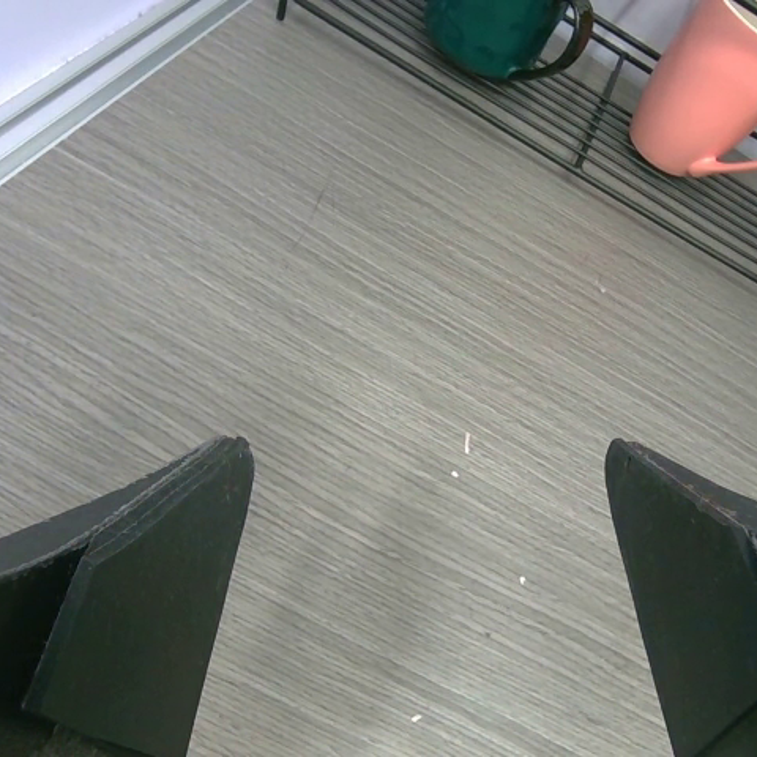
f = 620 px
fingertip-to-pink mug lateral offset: Right by 17.0cm.
